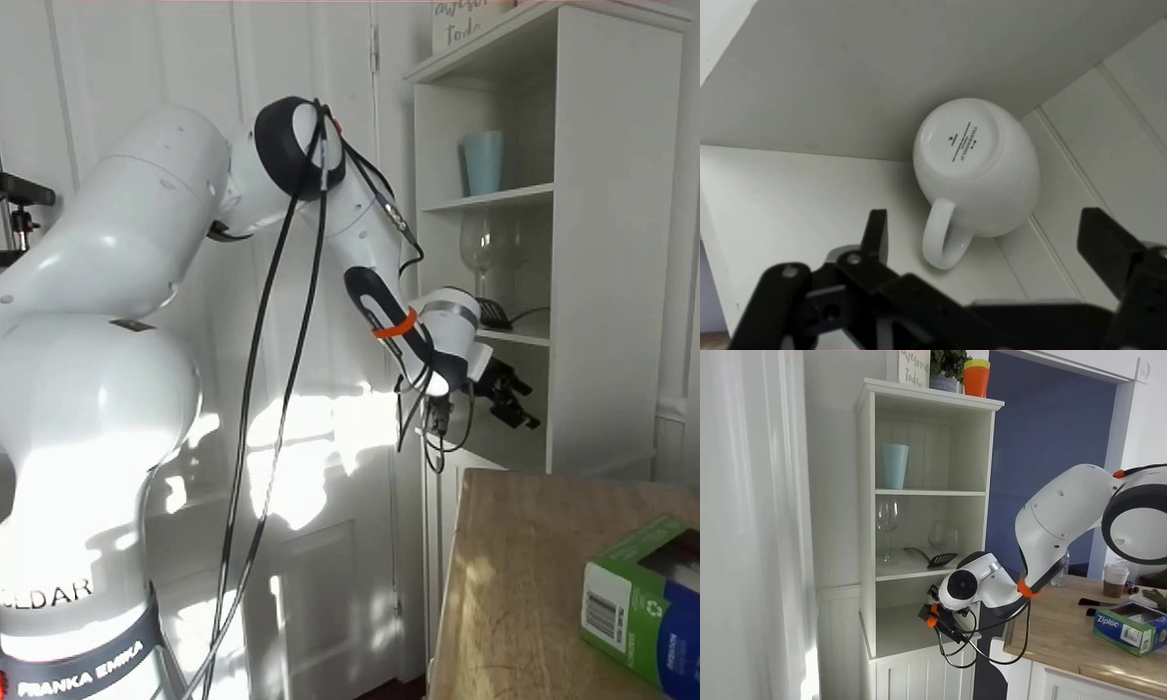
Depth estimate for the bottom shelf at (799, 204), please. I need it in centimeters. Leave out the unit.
20.5
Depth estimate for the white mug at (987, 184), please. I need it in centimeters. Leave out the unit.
25.8
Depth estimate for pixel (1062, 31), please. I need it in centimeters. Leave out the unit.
25.6
